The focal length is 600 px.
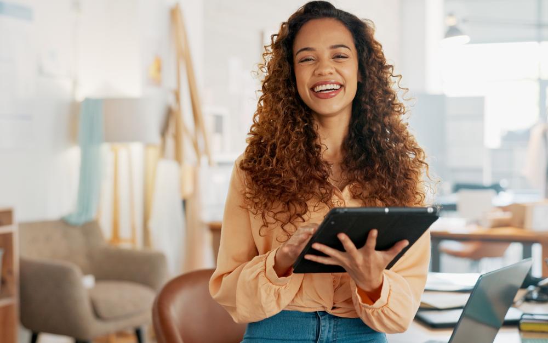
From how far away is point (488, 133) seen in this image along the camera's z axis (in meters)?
8.27

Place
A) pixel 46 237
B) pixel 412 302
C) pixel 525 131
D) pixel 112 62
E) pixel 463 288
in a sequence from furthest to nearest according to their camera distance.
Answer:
pixel 525 131 → pixel 112 62 → pixel 46 237 → pixel 463 288 → pixel 412 302

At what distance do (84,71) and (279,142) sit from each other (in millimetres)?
3471

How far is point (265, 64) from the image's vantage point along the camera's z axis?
169 centimetres

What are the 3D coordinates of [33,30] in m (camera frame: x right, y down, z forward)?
(-1.64, -0.96, 4.07)

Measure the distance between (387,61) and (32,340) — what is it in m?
3.03

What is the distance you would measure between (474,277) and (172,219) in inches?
124

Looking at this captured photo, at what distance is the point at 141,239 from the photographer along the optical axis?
5.04 meters

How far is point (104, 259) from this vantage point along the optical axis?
13.8 feet

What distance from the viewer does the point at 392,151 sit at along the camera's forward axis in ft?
5.09

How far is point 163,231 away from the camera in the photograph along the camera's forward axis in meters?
4.84

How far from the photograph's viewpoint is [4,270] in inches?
140

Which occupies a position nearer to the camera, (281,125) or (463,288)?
(281,125)

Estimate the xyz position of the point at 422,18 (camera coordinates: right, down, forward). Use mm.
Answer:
(2163, -2223, 8742)

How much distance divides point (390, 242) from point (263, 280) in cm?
31

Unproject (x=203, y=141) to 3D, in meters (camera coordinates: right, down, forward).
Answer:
(-0.64, -0.27, 5.40)

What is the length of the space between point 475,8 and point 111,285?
6.83 metres

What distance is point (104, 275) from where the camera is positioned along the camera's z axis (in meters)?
4.19

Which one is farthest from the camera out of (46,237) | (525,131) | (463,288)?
(525,131)

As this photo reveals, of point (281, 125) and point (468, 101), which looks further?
point (468, 101)

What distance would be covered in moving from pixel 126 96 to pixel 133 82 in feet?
1.07

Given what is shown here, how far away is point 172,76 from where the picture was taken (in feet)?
17.5

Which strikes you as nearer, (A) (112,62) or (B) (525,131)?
(A) (112,62)
